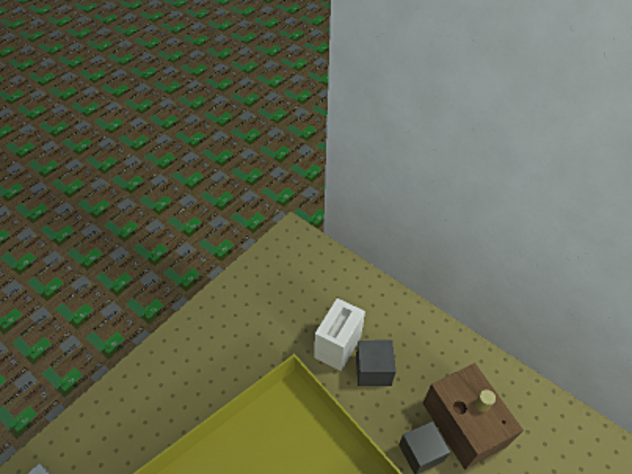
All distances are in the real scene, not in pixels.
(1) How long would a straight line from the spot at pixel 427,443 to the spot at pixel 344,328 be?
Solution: 18 centimetres
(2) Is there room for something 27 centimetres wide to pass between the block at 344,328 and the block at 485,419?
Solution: no
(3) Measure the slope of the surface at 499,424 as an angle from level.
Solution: 1°
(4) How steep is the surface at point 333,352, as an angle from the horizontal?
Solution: 89°
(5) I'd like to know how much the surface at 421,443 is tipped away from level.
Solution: 1°
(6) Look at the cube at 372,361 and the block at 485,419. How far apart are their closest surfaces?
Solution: 5 centimetres
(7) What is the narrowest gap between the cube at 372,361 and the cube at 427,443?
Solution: 8 centimetres
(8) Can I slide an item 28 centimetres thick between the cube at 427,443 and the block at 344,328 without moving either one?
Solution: no
